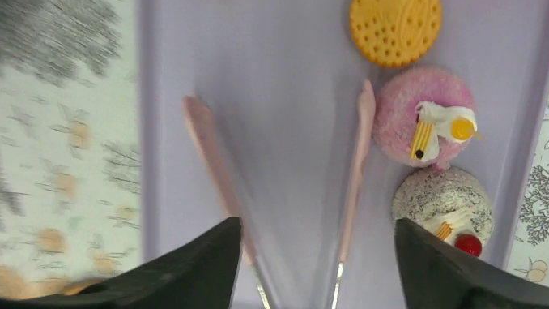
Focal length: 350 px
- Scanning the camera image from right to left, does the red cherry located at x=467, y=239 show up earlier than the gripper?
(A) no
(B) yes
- B
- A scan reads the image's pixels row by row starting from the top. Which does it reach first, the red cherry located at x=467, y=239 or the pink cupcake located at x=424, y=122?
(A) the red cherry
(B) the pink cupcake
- B
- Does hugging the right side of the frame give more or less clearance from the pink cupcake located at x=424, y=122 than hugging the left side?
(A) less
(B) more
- A
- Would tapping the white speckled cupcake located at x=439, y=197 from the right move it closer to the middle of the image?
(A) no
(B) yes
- B
